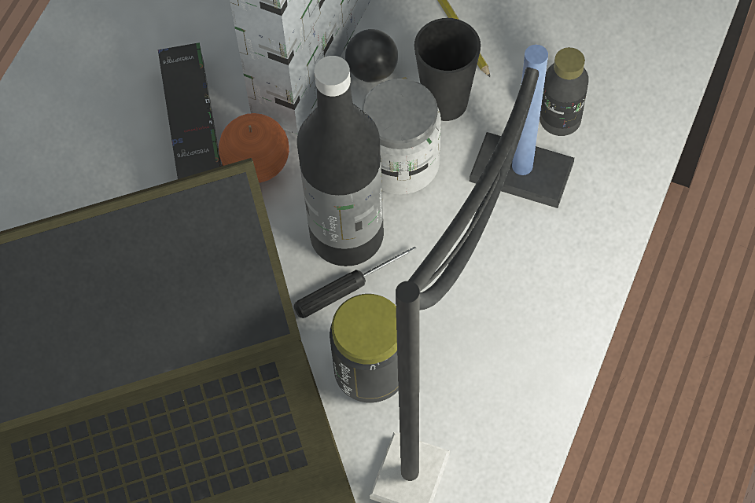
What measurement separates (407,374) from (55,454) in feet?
1.415

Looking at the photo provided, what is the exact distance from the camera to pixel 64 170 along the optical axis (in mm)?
1585

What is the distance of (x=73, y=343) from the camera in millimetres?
1419

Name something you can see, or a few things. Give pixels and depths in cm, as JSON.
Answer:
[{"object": "bottle", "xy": [564, 93], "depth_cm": 151.8}, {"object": "jar", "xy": [405, 134], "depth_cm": 147.3}]

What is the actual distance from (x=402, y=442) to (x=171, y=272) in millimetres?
276

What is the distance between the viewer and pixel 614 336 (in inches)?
85.58

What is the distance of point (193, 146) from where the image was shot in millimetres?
1553

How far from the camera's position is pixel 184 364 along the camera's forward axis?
4.787 feet

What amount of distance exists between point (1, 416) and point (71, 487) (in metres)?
0.099

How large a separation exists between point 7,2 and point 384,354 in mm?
1353

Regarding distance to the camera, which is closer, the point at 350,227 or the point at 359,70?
the point at 350,227

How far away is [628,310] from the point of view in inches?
86.30

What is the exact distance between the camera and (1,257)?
53.62 inches

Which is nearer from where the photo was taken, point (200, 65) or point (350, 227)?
point (350, 227)

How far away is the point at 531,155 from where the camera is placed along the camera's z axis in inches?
59.84

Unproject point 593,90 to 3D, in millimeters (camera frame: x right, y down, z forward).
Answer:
(231, -172, 1614)

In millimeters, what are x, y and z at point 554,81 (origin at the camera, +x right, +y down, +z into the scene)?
(179, -171, 1516)

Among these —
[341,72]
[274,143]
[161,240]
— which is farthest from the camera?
[274,143]
